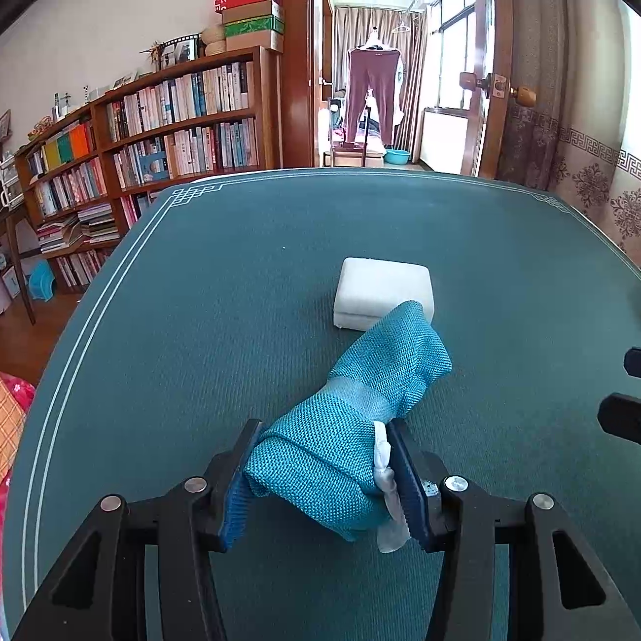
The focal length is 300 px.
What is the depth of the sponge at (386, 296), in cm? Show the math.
Physical span ≈ 6.1 cm
Endpoints: (336, 292), (434, 301)
Apparent span = sqrt((434 - 336)^2 + (301 - 292)^2) = 98 px
Distance from the camera = focal length * physical span / apparent span = 300 * 6.1 / 98 = 18.7 cm
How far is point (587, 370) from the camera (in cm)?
17.2
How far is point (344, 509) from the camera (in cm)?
8.9
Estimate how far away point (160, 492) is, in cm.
12.2
